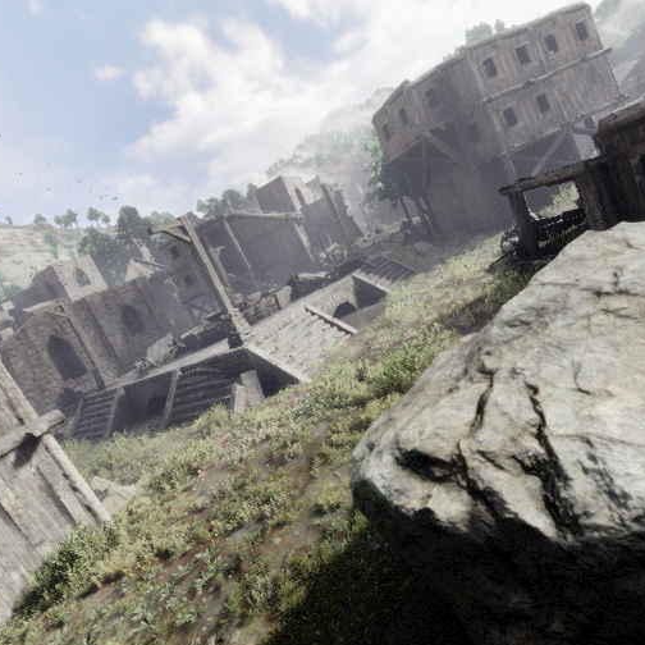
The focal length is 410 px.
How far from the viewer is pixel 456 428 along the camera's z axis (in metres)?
3.34

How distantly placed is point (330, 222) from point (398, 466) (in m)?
52.9

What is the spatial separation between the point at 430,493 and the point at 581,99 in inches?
1077

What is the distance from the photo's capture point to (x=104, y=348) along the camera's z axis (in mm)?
35985

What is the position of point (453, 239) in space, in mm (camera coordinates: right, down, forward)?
(8094, -5119, 24942)

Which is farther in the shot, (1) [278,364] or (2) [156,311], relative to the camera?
(2) [156,311]

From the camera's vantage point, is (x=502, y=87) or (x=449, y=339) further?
(x=502, y=87)

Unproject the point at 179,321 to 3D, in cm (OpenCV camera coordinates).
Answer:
(-1647, -14, 4763)

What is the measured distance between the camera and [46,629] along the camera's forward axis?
6706 millimetres

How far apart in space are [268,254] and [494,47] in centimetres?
2426

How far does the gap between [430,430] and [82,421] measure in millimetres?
20719

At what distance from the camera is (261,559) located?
5.89m

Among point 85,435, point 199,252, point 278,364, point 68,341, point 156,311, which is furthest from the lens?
point 156,311

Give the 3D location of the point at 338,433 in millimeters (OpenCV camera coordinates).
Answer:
(327, 2245, 8448)

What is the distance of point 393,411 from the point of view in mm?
4314

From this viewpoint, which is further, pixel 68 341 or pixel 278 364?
pixel 68 341

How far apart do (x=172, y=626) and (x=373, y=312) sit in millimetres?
13332

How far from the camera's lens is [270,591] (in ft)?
17.1

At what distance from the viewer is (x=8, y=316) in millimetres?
55939

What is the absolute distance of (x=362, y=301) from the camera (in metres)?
19.8

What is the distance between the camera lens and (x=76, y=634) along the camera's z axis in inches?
241

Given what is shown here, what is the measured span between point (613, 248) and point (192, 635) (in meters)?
7.09

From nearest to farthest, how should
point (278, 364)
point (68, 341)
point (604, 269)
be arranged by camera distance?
point (604, 269), point (278, 364), point (68, 341)
